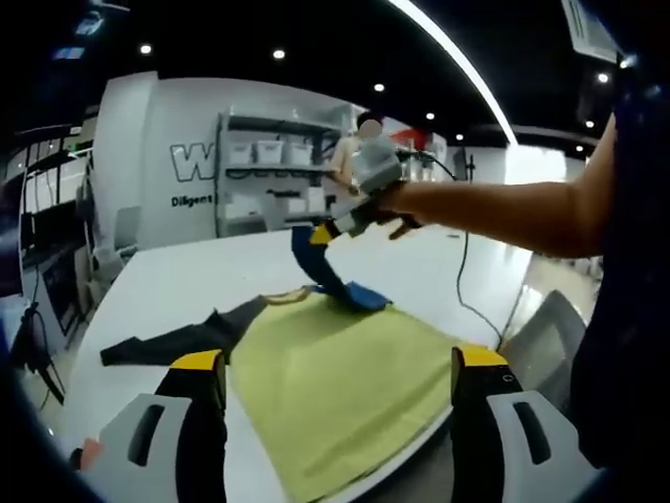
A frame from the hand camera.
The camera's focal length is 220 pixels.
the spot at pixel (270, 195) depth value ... 212 centimetres
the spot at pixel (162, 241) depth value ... 201 centimetres
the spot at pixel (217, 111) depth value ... 205 centimetres
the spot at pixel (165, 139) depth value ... 174 centimetres
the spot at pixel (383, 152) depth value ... 28 centimetres
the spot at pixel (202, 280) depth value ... 56 centimetres
